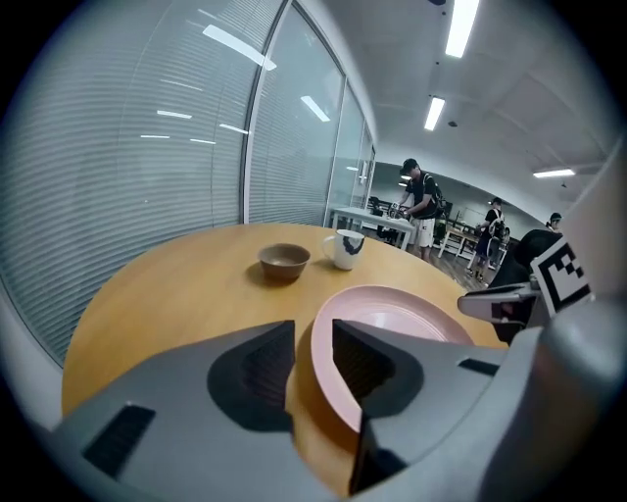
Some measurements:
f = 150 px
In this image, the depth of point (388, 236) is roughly 2666 millimeters.
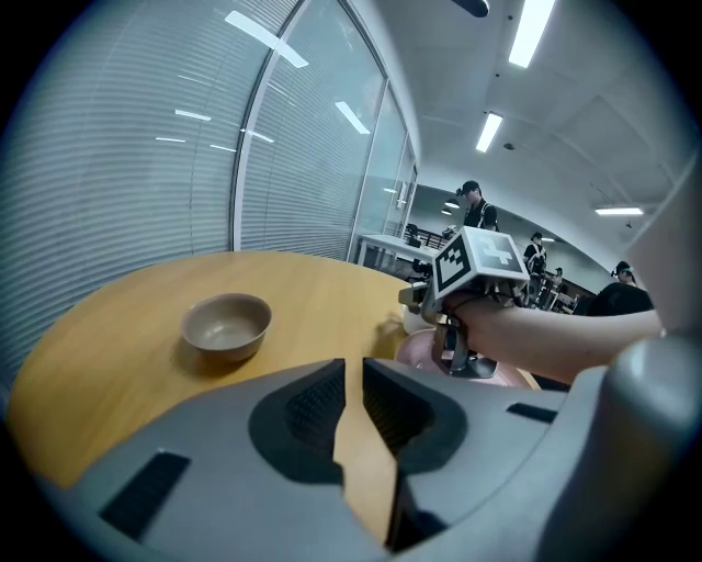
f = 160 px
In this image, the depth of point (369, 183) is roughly 1452 millimeters.
